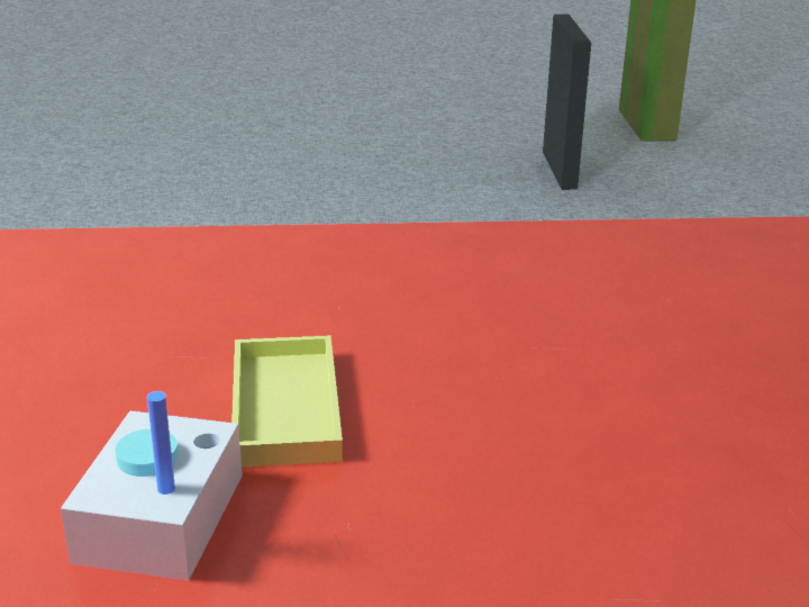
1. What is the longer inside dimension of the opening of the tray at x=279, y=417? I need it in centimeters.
13.9
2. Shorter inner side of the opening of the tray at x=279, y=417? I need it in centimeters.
6.9
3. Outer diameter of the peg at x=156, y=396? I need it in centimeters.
1.1
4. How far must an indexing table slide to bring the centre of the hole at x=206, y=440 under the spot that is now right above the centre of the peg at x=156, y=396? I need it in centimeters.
5.5
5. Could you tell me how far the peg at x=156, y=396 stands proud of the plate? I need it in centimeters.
6.9
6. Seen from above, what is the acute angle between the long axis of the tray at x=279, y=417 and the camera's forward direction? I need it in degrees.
7
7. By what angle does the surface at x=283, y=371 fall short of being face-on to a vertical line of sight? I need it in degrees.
0
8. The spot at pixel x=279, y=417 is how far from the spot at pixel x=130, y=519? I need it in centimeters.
18.6
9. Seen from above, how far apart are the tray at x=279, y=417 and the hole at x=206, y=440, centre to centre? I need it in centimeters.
11.5
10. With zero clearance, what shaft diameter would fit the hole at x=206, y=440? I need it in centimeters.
1.8
